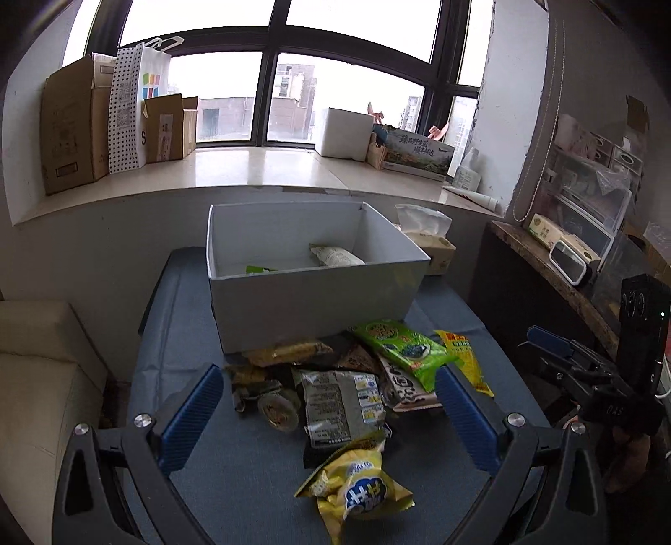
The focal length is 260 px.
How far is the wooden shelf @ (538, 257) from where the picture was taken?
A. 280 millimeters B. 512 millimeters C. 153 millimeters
B
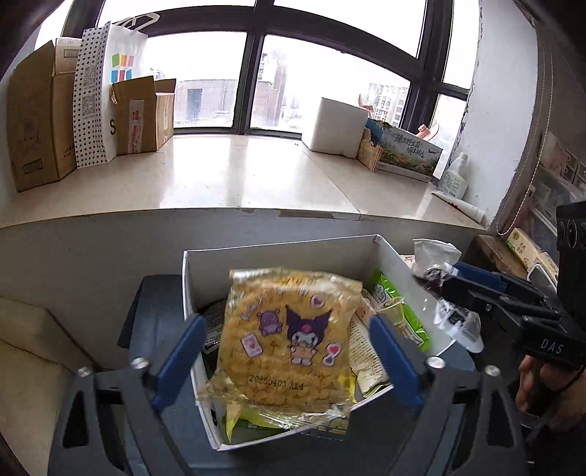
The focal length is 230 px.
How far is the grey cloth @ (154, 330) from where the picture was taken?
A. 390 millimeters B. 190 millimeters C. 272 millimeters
C
